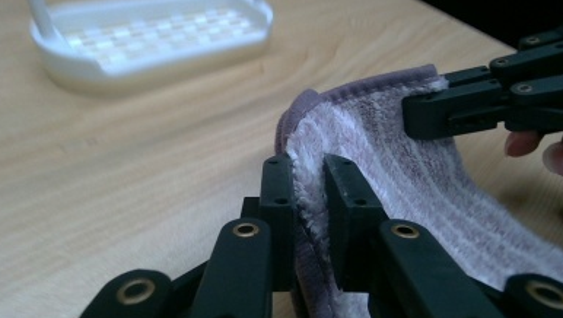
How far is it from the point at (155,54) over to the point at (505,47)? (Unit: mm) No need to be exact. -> 441
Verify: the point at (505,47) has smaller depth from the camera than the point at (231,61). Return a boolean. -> false
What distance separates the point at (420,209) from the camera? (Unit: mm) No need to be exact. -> 151
